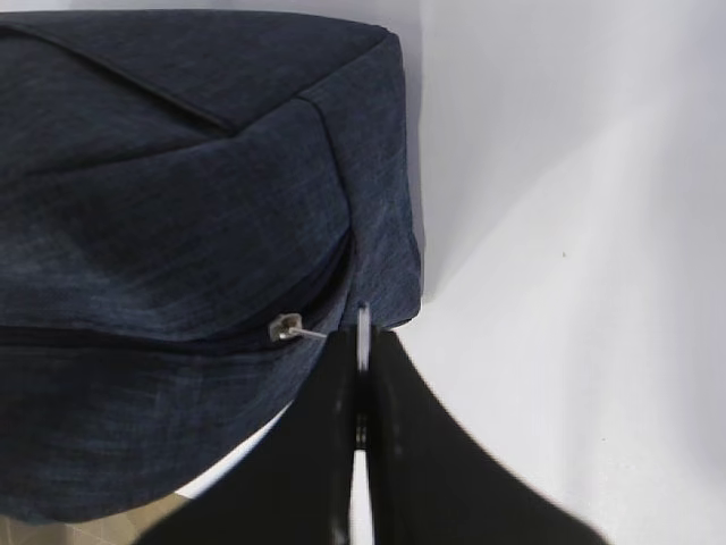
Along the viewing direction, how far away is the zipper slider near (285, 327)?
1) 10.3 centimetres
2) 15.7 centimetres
2) 15.7 centimetres
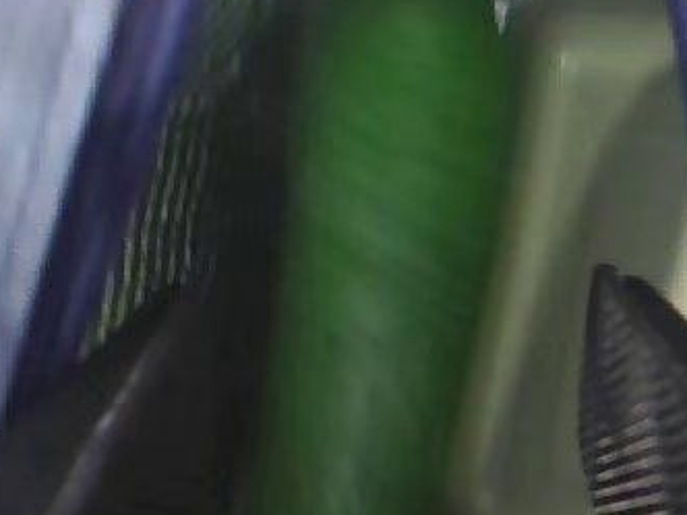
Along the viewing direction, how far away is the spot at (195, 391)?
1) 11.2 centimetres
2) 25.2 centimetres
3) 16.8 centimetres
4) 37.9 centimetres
1) 11.2 centimetres
